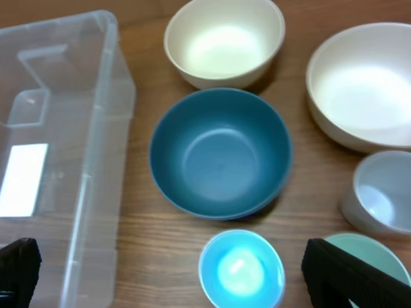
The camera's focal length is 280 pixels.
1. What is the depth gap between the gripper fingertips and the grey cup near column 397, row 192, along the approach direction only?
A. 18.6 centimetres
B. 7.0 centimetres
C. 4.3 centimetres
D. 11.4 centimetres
A.
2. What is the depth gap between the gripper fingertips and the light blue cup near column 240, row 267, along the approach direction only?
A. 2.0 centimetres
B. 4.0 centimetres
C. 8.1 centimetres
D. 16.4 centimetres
D.
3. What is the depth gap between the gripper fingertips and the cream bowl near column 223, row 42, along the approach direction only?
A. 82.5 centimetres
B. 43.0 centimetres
B.
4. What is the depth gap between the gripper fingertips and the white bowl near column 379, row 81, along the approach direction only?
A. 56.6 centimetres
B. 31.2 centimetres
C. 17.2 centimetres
B.
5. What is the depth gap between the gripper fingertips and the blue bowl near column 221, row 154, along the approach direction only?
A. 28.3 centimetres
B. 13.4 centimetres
A.
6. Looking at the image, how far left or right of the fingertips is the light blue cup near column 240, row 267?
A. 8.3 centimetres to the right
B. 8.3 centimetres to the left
A.
